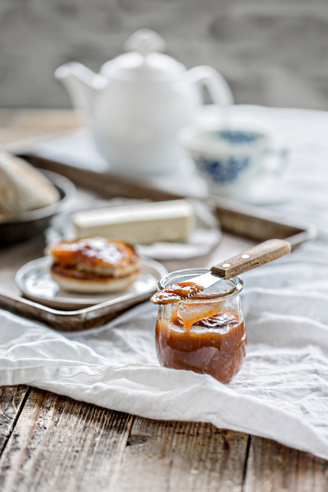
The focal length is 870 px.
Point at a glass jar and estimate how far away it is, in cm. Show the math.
Location: (202, 328)
Opposite edges: (191, 269), (213, 376)
Size in the image = √((213 - 191)² + (376 - 269)²) = 109 px
Physical size ≈ 7.8 cm
Depth = focal length × physical size / size in the image = 870 × 7.8 / 109 = 62.3 cm
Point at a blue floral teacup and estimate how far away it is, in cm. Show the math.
Location: (227, 157)
Opposite edges: (179, 139), (262, 171)
Size in the image = √((262 - 179)² + (171 - 139)²) = 89 px
Physical size ≈ 10.1 cm
Depth = focal length × physical size / size in the image = 870 × 10.1 / 89 = 98.7 cm
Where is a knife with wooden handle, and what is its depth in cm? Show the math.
Location: (243, 262)
Opposite edges: (187, 281), (288, 243)
Size in the image = √((288 - 187)² + (281 - 243)²) = 108 px
Physical size ≈ 7.8 cm
Depth = focal length × physical size / size in the image = 870 × 7.8 / 108 = 62.8 cm
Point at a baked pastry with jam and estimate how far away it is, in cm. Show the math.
Location: (94, 264)
Opposite edges: (53, 263), (139, 265)
Size in the image = √((139 - 53)² + (265 - 263)²) = 86 px
Physical size ≈ 7.4 cm
Depth = focal length × physical size / size in the image = 870 × 7.4 / 86 = 74.9 cm
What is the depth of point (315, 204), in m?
0.962
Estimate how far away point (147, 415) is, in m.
0.604
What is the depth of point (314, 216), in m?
0.928
